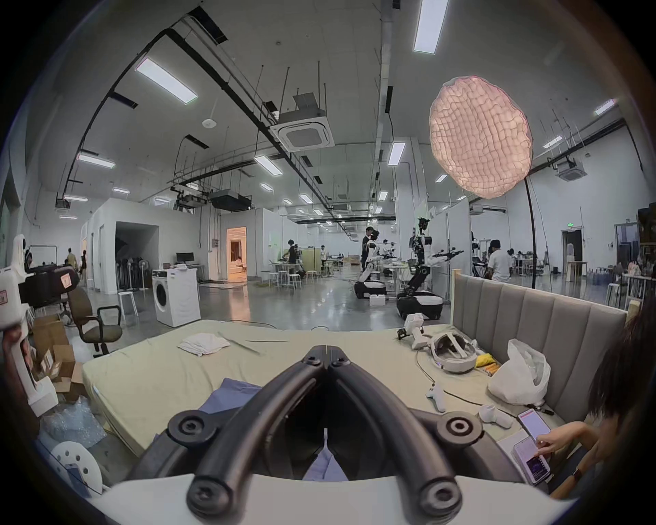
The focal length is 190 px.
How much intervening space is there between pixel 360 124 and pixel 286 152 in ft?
8.809

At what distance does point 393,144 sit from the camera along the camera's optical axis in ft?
11.955

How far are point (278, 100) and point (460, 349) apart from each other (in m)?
6.167

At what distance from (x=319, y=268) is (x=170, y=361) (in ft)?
23.423

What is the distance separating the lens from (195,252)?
23.545 ft

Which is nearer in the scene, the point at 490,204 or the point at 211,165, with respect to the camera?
the point at 211,165

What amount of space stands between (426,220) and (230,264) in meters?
7.724

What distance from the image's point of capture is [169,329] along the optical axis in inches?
81.74

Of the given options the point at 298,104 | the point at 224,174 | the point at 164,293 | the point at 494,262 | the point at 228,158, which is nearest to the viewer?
the point at 164,293

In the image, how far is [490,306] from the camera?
0.710m

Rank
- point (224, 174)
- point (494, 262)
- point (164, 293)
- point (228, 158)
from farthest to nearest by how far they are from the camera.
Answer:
point (224, 174) > point (228, 158) > point (494, 262) > point (164, 293)

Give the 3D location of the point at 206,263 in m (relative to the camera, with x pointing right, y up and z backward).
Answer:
(-5.103, -0.018, -7.164)

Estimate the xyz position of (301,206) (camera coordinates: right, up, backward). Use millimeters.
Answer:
(-1165, 2519, -8351)

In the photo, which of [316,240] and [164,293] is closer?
[164,293]

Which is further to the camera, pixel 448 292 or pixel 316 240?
pixel 316 240

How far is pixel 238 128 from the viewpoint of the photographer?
4871mm

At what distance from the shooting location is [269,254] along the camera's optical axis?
7774 mm

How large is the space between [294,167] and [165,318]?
4987mm

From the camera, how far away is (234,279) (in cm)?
766.4

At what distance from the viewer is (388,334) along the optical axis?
45.14 inches

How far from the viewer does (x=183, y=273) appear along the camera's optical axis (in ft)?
7.786

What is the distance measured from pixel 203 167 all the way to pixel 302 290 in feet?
22.067

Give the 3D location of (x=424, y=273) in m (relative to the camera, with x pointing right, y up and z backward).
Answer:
(1.445, -0.156, -2.691)
